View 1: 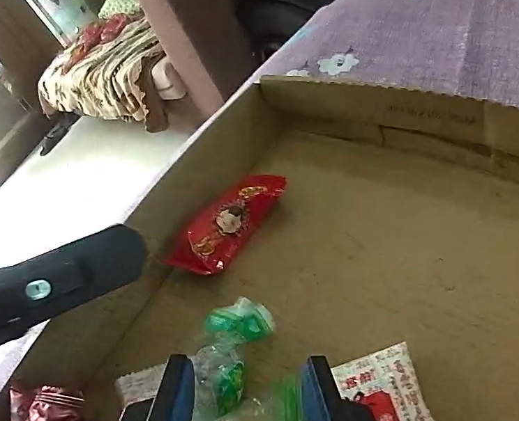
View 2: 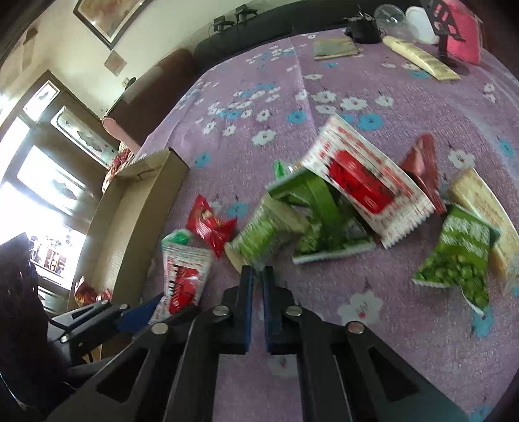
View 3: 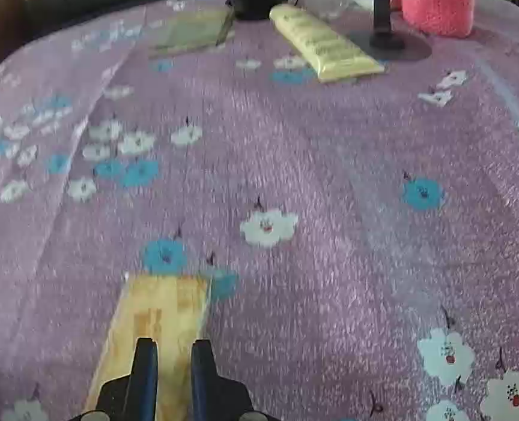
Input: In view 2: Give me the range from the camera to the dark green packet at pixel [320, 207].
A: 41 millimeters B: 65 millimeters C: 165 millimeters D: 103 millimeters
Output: D
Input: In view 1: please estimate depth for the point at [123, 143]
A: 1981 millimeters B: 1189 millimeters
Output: A
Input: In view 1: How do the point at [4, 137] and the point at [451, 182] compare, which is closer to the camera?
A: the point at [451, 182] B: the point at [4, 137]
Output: A
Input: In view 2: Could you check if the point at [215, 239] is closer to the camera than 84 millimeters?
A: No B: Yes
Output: A
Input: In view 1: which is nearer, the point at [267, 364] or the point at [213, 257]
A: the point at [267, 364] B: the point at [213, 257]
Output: A
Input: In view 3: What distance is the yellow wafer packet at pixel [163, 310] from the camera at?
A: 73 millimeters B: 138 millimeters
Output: B
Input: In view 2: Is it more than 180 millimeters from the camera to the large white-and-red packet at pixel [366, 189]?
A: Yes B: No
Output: B
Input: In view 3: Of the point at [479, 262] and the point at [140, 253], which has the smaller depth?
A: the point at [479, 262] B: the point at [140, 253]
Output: A
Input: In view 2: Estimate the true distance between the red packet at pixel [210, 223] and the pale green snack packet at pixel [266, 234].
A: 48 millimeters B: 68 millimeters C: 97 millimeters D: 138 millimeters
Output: A
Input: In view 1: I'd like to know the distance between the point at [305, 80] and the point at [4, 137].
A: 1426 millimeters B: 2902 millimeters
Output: B
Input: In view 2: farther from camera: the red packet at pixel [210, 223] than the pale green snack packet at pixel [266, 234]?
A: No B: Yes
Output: B
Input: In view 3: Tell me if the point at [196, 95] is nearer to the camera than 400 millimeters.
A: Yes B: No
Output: A
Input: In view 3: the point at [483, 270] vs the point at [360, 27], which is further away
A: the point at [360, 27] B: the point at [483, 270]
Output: A
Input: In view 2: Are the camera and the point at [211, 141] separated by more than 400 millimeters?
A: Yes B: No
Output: B
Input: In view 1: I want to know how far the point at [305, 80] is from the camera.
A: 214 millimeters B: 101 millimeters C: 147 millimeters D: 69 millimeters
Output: A
